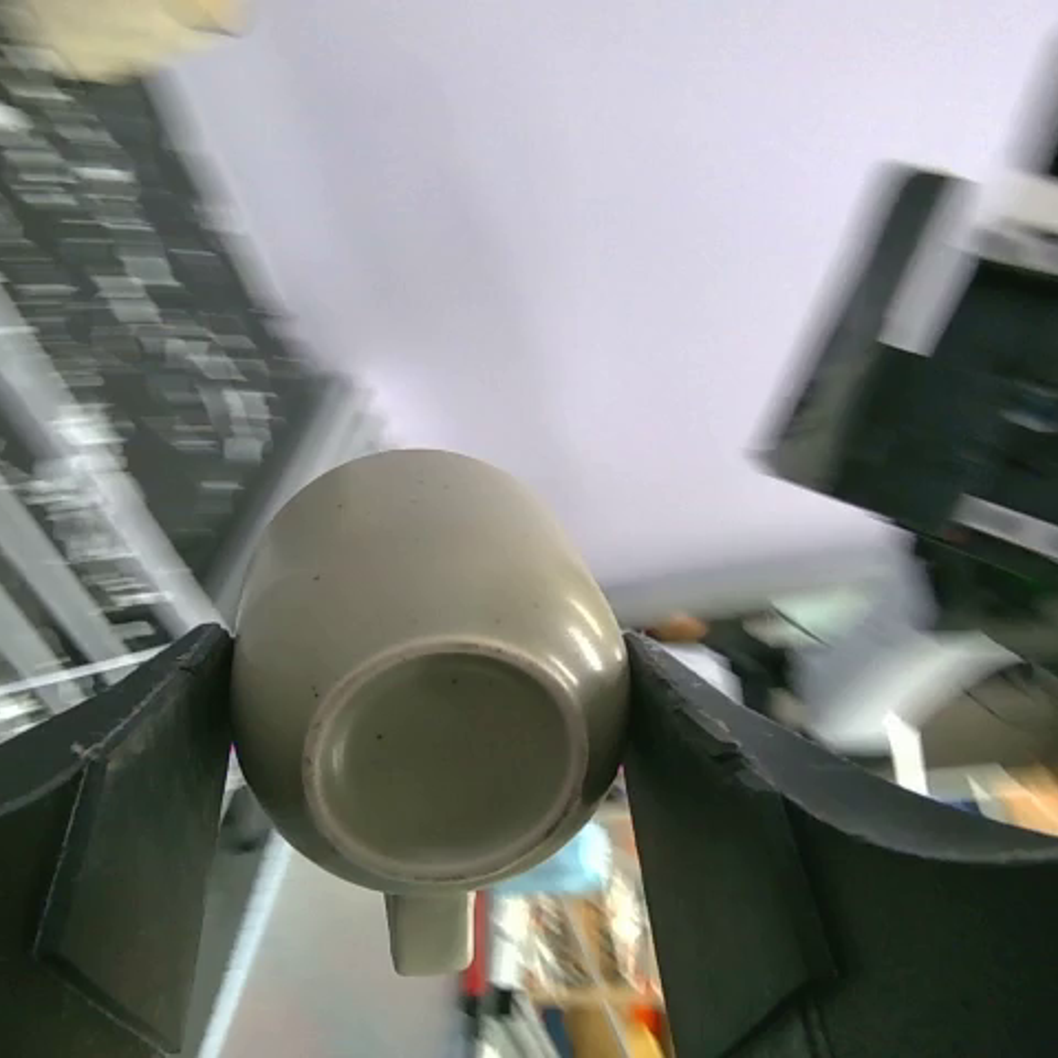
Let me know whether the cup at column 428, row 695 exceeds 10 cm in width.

No.

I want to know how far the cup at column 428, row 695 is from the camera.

Approximately 11.4 cm.

